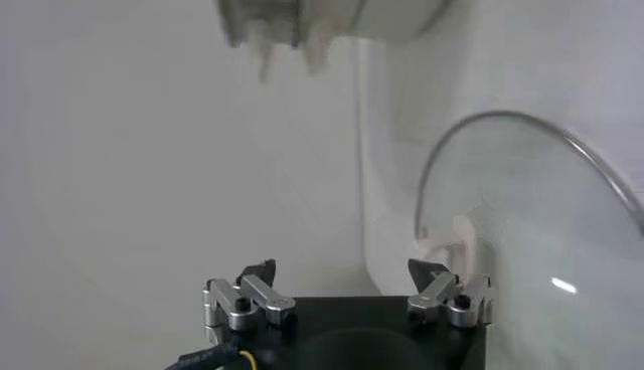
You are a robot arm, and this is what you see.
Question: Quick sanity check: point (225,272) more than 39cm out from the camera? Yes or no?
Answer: Yes

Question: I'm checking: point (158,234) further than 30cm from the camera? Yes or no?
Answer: Yes

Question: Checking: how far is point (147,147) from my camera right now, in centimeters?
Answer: Depth: 62.1cm.

